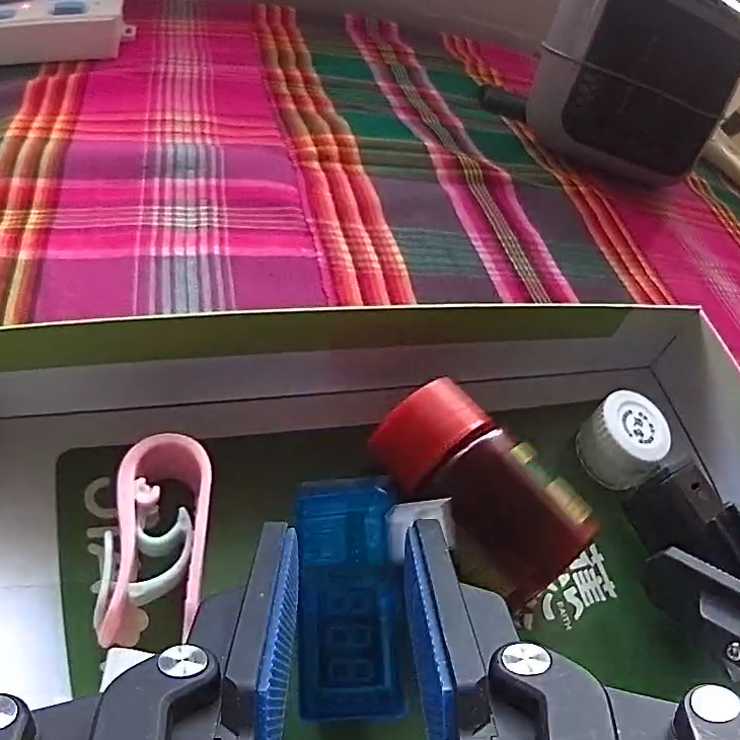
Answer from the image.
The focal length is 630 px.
Prompt: Which direction, left or right, should a viewer glance to move from the red cap at <432, 430> over to the pink clip at <165, 532> in this picture?
Response: left

Prompt: Cropping away the half of the image without the grey fan at <642, 66>, which half would be kept, right or left?
Response: right

Prompt: Sorting the pink clip at <165, 532> and the white-capped bottle at <626, 436> by pixel x in ascending order, which comes first, the white-capped bottle at <626, 436> or the pink clip at <165, 532>?
Response: the pink clip

Prompt: Someone facing the camera is told to glance toward the grey fan at <642, 66>. With 12 o'clock straight ahead, should they glance nearer 3 o'clock or 9 o'clock?
Response: 9 o'clock

Prompt: If you cut the photo in half but wanted to keep the white-capped bottle at <626, 436>, which half would you keep, right or left?
Response: right

